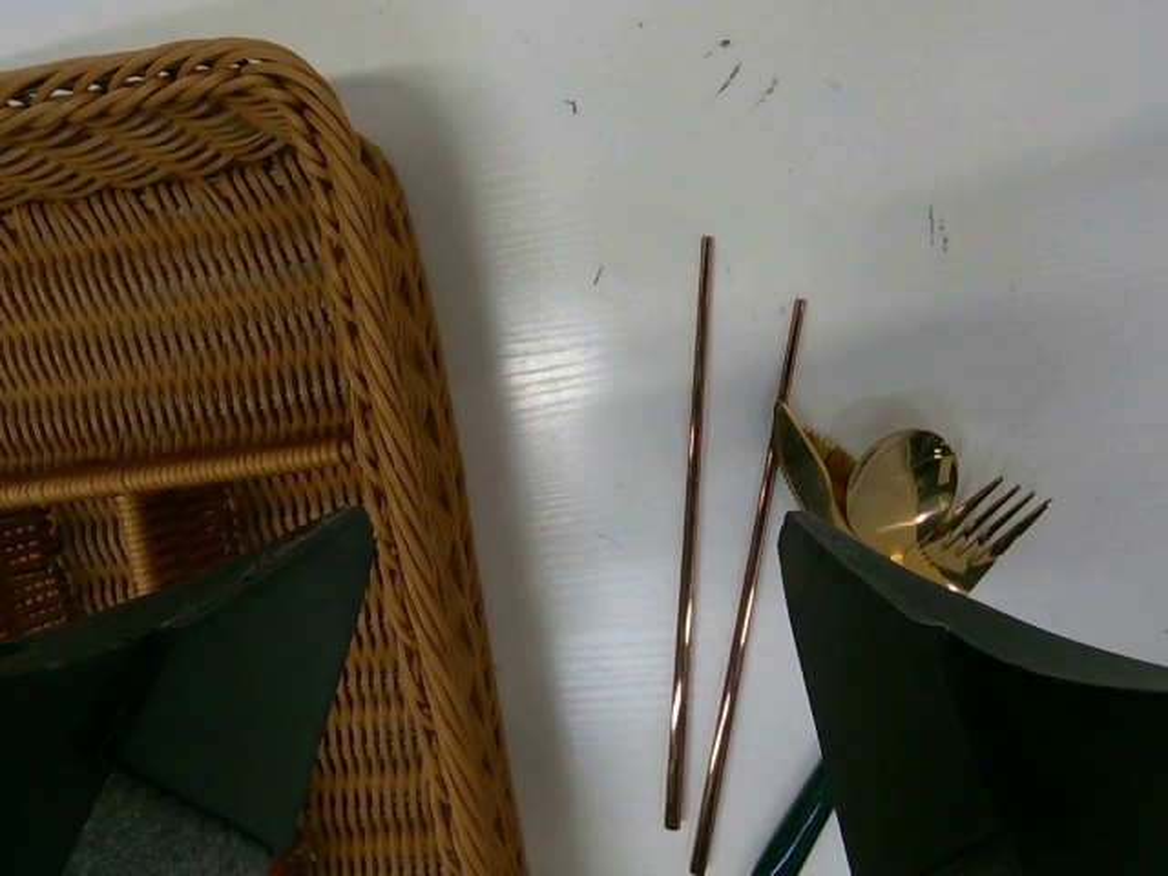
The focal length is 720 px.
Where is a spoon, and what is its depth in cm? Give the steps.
Pixel: (902, 488)
Edge pixels: (866, 455), (938, 524)
Apparent size = sqrt((938 - 866)^2 + (524 - 455)^2) = 100 px
Real size ≈ 3.4 cm
Distance from the camera = focal length * real size / apparent size = 720 * 3.4 / 100 = 24.5 cm
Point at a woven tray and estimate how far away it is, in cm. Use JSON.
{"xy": [221, 356], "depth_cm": 27.8}
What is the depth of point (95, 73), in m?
0.21
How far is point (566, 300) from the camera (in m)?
0.26
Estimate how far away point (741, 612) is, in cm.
26.9
